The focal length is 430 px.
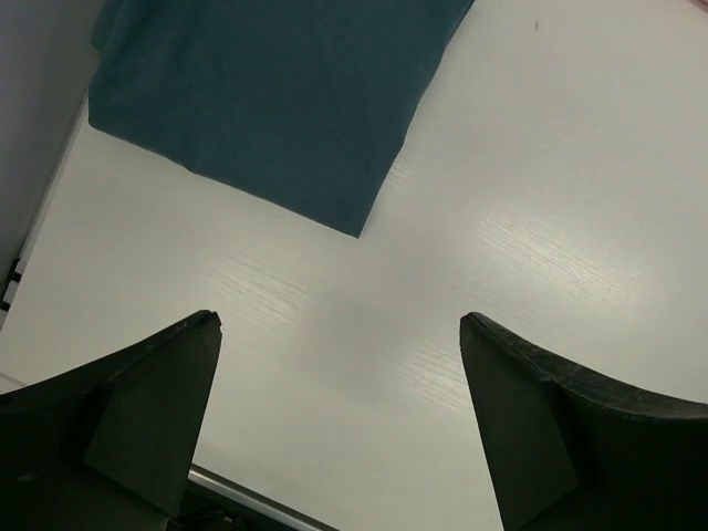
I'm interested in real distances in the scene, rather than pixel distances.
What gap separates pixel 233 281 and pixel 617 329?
0.325 metres

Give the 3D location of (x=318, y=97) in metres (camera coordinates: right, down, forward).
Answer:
(-0.030, -0.131, 0.326)

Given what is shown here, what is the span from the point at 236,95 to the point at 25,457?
311mm

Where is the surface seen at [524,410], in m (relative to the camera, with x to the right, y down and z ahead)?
(0.037, 0.031, 0.095)

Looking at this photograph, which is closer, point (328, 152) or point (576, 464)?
point (576, 464)

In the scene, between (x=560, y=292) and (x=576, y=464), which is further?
(x=560, y=292)

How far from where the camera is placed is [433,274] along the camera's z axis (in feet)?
1.169

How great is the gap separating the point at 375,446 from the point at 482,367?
286 mm

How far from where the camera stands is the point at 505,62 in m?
0.328

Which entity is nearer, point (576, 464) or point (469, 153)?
point (576, 464)

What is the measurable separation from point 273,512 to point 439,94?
387 millimetres

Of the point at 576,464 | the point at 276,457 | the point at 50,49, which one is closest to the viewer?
the point at 576,464

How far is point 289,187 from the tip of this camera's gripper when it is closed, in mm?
210

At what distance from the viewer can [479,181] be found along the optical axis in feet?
1.126

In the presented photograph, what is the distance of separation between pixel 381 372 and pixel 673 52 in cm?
33.7

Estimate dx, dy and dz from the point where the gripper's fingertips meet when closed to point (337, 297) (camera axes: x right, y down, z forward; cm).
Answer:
(-1.0, 0.5, 21.1)

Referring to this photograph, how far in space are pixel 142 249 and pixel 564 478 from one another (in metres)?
0.356

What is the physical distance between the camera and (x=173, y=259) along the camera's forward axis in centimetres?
35.6

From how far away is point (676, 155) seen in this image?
0.338m

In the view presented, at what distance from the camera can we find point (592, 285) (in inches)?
14.03

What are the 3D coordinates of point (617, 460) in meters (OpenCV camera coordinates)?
(0.037, 0.027, 0.061)

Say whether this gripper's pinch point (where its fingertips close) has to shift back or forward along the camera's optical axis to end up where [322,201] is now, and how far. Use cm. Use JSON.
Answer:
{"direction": "forward", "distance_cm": 18.9}

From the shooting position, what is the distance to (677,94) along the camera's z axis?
0.330 m

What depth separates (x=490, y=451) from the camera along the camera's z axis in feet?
0.389

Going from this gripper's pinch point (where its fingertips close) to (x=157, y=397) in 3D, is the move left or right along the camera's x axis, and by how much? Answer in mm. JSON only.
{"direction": "left", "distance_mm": 42}

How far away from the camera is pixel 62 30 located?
315 millimetres

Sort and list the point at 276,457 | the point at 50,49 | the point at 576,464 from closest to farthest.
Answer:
1. the point at 576,464
2. the point at 50,49
3. the point at 276,457
